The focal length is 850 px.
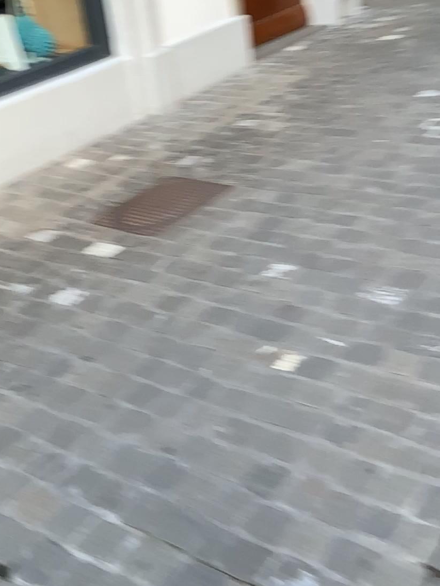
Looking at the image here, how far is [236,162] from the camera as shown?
3.73m

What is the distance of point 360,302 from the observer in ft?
8.41

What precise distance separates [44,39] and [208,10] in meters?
0.98

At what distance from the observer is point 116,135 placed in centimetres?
427

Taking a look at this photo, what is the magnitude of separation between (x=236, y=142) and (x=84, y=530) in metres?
2.46

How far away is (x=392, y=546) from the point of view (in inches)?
68.4

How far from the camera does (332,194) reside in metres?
3.29

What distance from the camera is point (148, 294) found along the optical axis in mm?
2770

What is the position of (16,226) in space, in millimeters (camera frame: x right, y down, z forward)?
(-810, -263, 3355)

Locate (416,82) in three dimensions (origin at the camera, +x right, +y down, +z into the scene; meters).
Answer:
(1.04, -1.11, 4.45)

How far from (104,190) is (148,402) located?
5.16 feet

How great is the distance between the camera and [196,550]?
1.78 m

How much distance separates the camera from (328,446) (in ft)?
6.61

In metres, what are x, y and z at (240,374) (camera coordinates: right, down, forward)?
(0.05, 0.22, 2.32)

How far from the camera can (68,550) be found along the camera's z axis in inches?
71.3
